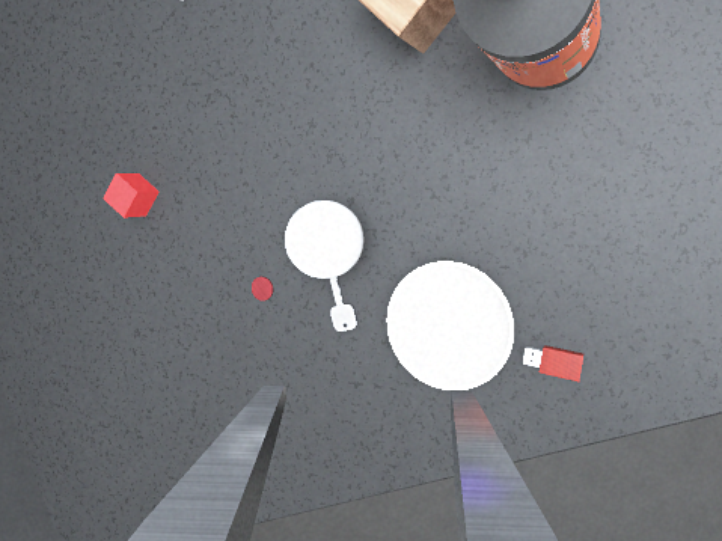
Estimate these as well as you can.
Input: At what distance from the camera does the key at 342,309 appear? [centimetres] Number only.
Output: 45.3
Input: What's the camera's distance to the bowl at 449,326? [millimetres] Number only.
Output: 418
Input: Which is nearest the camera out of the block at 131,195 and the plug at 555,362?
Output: plug
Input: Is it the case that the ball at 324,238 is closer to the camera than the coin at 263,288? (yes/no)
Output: Yes
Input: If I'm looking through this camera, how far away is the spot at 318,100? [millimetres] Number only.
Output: 441
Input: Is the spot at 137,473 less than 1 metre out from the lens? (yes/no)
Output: Yes
